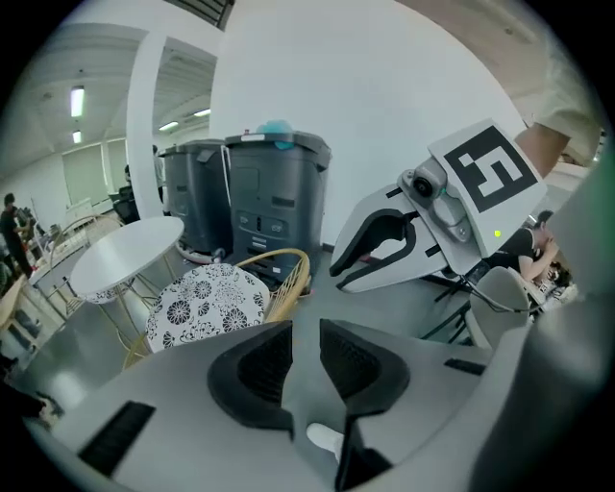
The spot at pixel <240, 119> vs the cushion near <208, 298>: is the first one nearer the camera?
Nope.

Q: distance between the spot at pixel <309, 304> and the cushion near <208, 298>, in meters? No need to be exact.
0.74m or so.

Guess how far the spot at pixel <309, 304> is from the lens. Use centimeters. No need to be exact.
Maybe 104cm.

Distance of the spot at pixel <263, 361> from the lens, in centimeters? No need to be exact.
About 6cm from the camera.

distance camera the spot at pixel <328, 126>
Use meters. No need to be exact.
1.03m or so.

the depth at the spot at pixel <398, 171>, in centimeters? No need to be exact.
Around 102cm.

